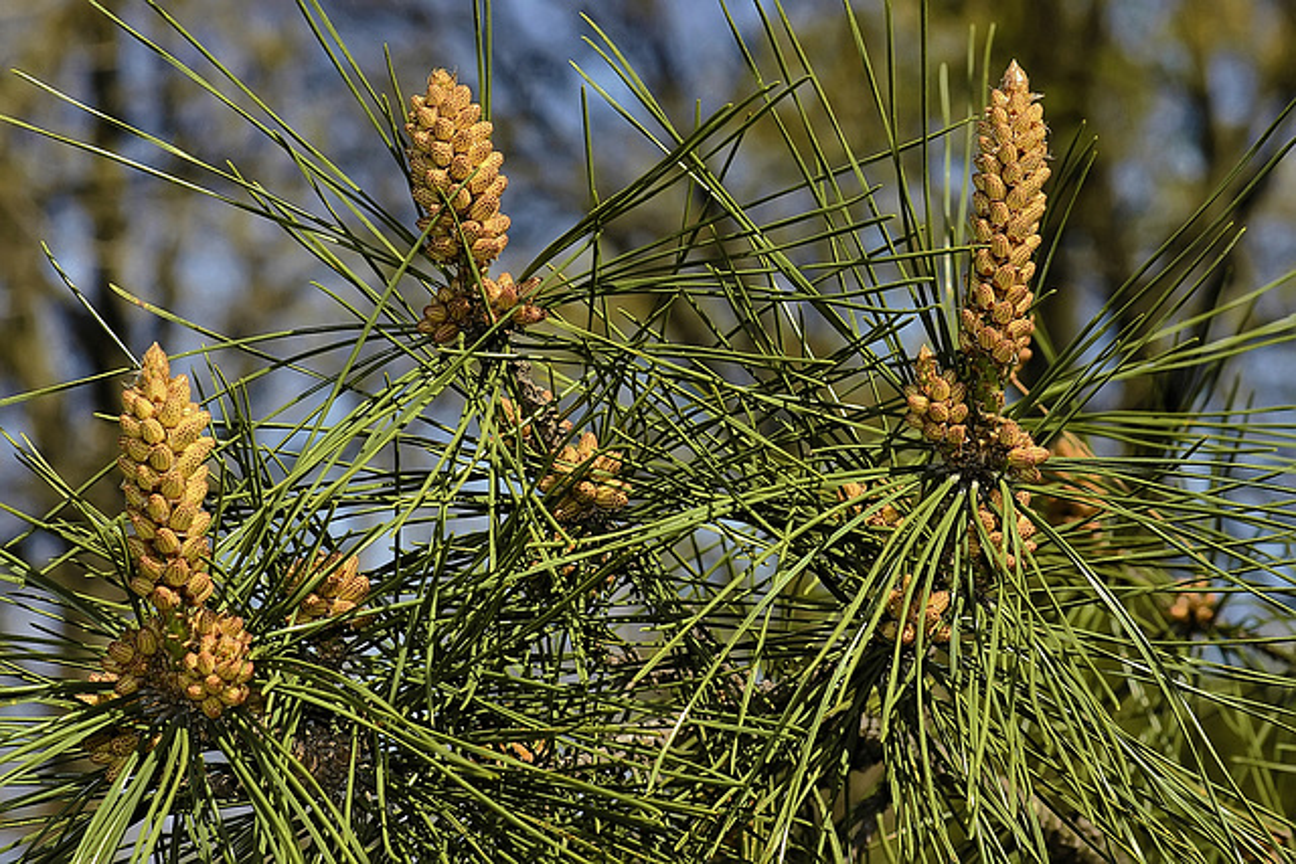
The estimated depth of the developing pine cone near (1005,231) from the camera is 51.3 cm.
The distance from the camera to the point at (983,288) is 51.4 cm.
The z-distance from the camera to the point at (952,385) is 52.0 cm.
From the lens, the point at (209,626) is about 45.8 cm away.
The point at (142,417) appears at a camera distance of 43.8 cm.
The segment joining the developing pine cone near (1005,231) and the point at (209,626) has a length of 22.1 cm.
